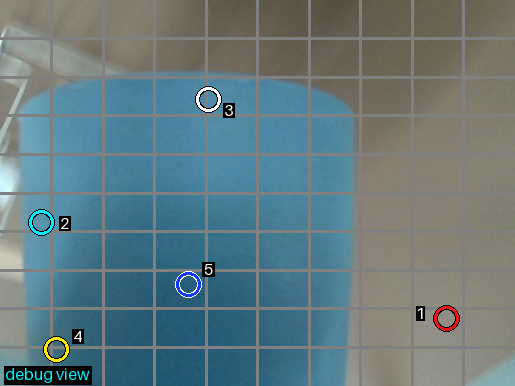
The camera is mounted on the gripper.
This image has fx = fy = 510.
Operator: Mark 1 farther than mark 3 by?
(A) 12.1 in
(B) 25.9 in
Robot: B
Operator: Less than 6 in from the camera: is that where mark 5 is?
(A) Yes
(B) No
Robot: A
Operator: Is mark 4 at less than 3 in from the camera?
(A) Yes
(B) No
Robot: B
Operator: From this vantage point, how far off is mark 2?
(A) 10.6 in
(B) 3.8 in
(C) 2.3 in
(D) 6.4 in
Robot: B
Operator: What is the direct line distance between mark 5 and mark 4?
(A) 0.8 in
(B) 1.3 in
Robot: B
